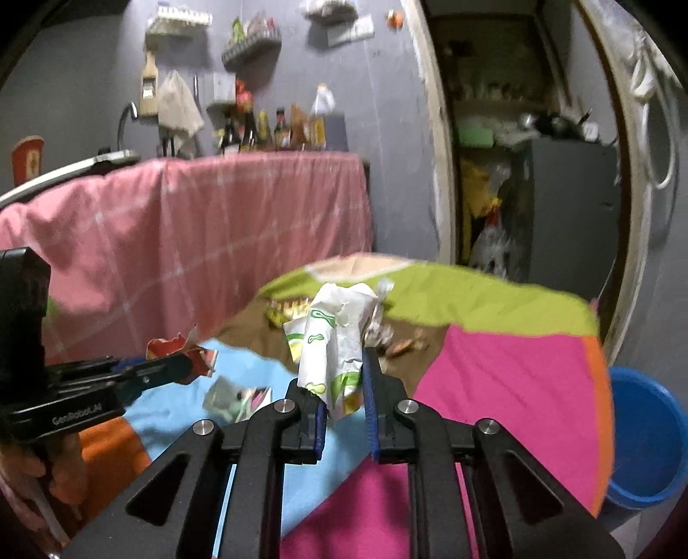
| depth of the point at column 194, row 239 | 318 mm |
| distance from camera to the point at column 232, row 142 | 763 mm |
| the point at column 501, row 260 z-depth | 1424 mm |
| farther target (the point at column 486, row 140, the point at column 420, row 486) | the point at column 486, row 140 |
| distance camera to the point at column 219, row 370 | 252 mm |
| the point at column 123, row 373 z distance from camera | 106 mm |
